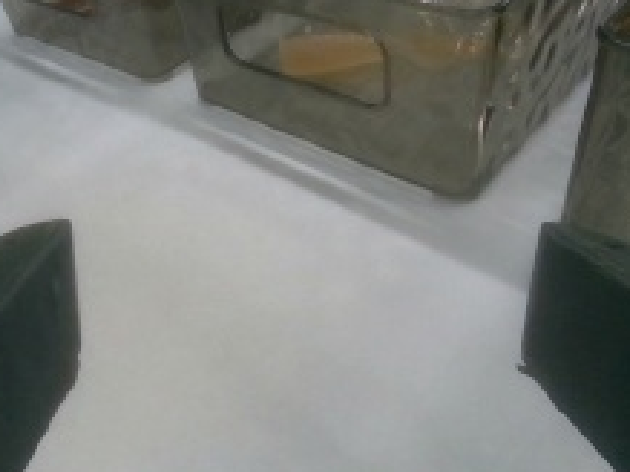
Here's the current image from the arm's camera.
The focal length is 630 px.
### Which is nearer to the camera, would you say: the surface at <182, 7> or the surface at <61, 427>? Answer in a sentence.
Looking at the surface at <182, 7> and the surface at <61, 427>, what sits nearer the lens is the surface at <61, 427>.

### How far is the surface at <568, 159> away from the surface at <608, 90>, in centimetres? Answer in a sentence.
In the real scene, the surface at <568, 159> and the surface at <608, 90> are separated by 8 centimeters, point to point.

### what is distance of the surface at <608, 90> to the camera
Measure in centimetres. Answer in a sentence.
In this image, the depth of the surface at <608, 90> is roughly 18 centimeters.

